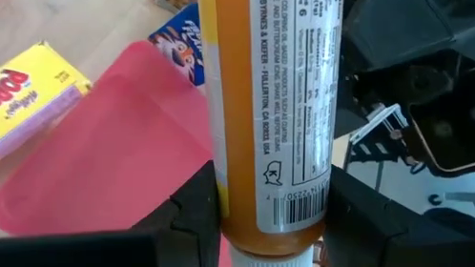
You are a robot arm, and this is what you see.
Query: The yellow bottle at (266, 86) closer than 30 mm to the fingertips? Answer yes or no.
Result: No.
